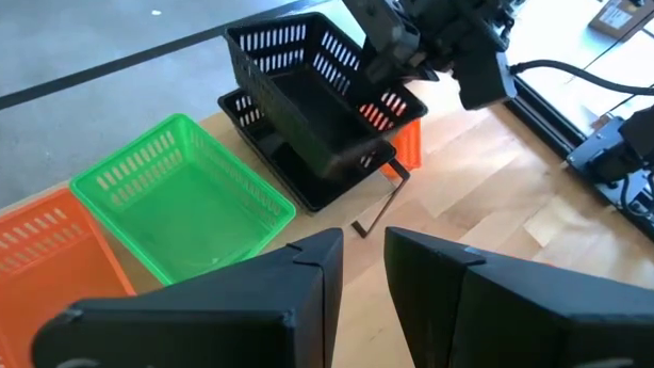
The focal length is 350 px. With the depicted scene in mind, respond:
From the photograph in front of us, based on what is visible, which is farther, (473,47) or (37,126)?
(37,126)

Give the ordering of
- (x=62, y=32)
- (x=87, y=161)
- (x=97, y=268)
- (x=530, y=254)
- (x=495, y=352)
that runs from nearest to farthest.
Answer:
1. (x=495, y=352)
2. (x=97, y=268)
3. (x=530, y=254)
4. (x=87, y=161)
5. (x=62, y=32)

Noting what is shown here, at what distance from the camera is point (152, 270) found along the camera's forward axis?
10.53 inches

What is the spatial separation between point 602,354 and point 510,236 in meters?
0.611

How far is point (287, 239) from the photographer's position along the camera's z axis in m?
0.344

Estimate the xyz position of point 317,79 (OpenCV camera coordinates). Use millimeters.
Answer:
(-11, -121, 403)

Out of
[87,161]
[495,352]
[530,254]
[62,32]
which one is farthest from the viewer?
[62,32]

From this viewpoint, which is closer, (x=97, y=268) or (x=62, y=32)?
(x=97, y=268)

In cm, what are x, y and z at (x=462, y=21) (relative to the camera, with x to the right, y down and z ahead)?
(10.1, -12.1, 25.6)

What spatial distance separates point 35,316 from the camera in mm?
295

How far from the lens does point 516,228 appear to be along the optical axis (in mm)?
582

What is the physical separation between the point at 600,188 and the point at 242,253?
0.659m

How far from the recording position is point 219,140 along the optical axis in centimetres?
39.5

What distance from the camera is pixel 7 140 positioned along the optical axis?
134.2 cm

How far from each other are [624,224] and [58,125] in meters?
1.858

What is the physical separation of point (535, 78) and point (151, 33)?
68.48 inches

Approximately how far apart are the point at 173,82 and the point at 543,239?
5.270 ft

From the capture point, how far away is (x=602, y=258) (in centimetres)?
58.2

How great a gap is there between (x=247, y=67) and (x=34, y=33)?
6.287ft

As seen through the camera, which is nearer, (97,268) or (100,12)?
(97,268)

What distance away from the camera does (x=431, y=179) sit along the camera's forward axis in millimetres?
604

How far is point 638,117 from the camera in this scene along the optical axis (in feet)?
1.785

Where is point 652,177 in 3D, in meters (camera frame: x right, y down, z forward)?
(0.606, -0.012, 0.631)
